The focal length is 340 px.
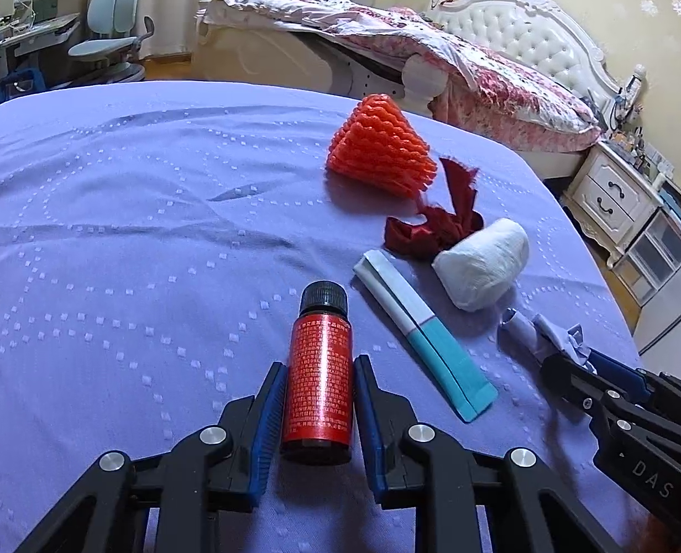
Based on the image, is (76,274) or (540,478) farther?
(76,274)

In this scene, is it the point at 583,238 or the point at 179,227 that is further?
the point at 583,238

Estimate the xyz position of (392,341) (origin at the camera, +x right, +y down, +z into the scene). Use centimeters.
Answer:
(2.4, 3.0, 15.5)

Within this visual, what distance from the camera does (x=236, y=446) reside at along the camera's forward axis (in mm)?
75

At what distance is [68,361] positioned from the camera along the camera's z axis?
0.105 meters

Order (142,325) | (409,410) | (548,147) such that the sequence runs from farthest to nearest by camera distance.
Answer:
(548,147) > (142,325) > (409,410)

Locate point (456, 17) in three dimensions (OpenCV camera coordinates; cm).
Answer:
(103.2, -221.2, 214.8)

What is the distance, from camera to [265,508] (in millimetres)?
95

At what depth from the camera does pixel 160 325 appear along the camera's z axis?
130 mm

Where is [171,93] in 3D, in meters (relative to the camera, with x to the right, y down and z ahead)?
(-0.179, -0.202, 0.296)

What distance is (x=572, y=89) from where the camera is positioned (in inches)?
65.25

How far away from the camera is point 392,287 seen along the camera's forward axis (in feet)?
0.533

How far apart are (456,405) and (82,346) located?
167mm

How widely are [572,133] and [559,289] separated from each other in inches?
57.70

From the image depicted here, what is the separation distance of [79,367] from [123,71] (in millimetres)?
2450

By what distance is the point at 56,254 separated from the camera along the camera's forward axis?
0.444 ft

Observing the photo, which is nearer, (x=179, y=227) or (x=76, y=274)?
(x=76, y=274)

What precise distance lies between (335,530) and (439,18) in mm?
3351

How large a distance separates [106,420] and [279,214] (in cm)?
14.4

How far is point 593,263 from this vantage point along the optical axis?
0.861ft

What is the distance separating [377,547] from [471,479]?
6.2cm

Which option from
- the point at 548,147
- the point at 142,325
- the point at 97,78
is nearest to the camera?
the point at 142,325

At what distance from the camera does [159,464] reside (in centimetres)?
6.7
